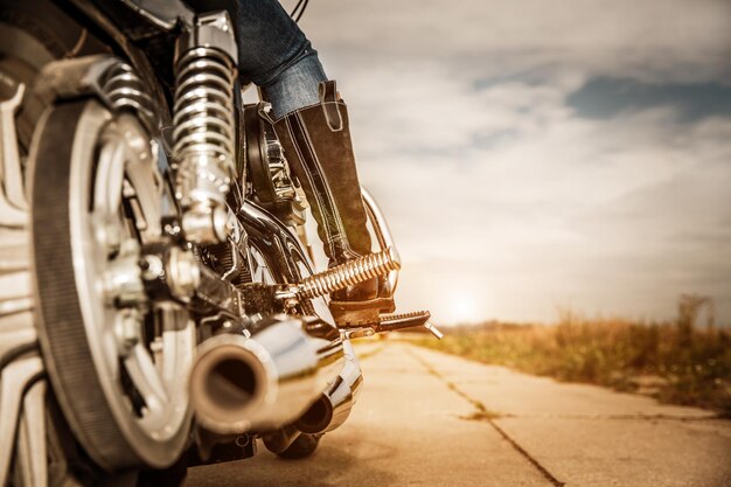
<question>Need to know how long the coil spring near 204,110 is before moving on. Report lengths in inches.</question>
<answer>7.3 inches</answer>
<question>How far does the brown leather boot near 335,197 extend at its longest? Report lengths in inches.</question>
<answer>17.6 inches</answer>
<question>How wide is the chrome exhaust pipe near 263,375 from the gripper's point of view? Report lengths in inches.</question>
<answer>4.3 inches</answer>
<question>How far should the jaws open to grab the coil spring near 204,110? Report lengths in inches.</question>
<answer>2.8 inches</answer>
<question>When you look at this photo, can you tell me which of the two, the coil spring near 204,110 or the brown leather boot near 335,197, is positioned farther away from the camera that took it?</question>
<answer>The brown leather boot</answer>
